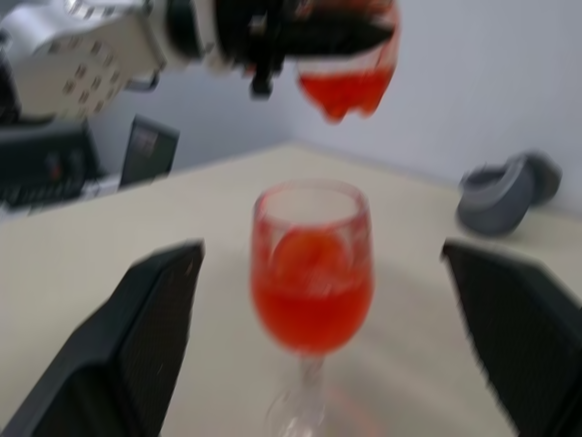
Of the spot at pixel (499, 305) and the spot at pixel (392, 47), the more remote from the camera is the spot at pixel (392, 47).
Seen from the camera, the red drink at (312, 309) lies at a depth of 17 cm.
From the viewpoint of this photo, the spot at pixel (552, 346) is 6 cm away.
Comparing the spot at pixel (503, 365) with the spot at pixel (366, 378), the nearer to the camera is the spot at pixel (503, 365).
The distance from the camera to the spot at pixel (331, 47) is 22 cm.
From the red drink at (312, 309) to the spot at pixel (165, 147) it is 82 cm.
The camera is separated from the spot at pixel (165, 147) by 89 cm.
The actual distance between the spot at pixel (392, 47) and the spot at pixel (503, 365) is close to 22 cm.
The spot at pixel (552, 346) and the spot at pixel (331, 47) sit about 21 cm from each other.
